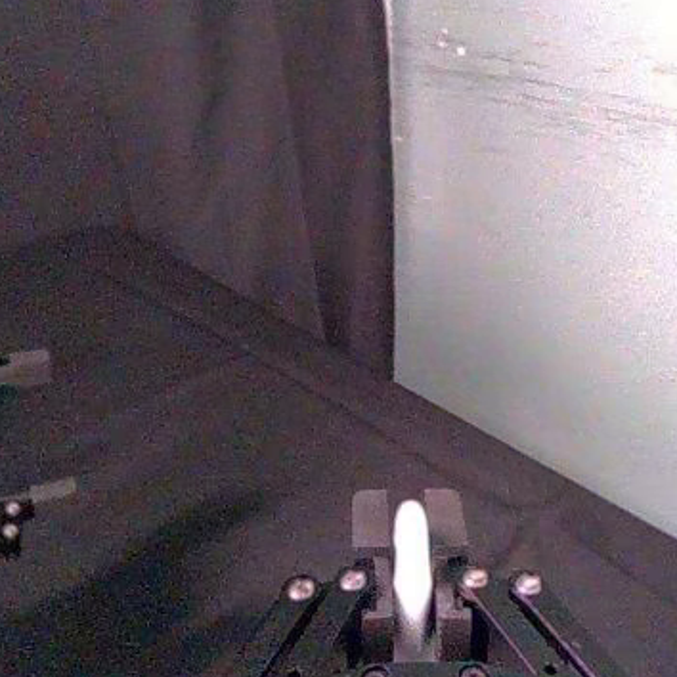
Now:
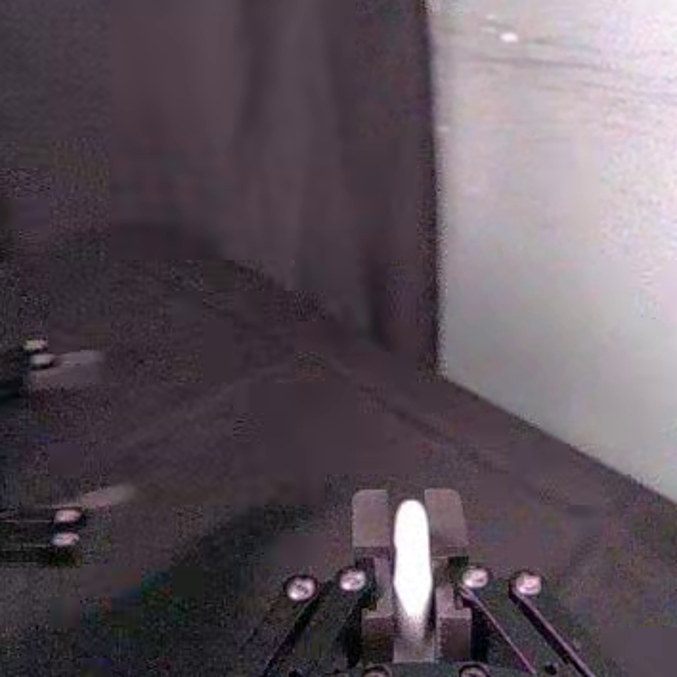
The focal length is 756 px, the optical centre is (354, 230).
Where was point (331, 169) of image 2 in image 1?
[288, 177]
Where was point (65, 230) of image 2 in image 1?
[20, 233]
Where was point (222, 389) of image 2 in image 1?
[173, 390]
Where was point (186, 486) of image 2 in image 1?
[134, 484]
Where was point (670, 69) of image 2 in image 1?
[613, 86]
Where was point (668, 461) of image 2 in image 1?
[611, 465]
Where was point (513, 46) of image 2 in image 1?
[464, 60]
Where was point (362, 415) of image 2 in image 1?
[310, 416]
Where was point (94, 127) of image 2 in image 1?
[51, 131]
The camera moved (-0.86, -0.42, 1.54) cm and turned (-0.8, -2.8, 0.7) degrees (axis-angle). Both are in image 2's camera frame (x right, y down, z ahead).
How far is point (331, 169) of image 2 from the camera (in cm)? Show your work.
Match in image 1: (288, 177)
Lens distortion: small
With the camera's turn undone = (288, 177) rotated by (0.8, 2.8, -0.7) degrees = (324, 167)
Parallax in x = 324 - 331 = -7 px, too small to triangulate
Depth ≈ 88.9 cm
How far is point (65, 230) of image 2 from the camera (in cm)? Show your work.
Match in image 1: (20, 233)
Lens distortion: small
With the camera's turn undone = (20, 233) rotated by (0.8, 2.8, -0.7) degrees = (63, 226)
Parallax in y = 226 - 230 = -4 px, too small to triangulate
Depth ≈ 80.5 cm
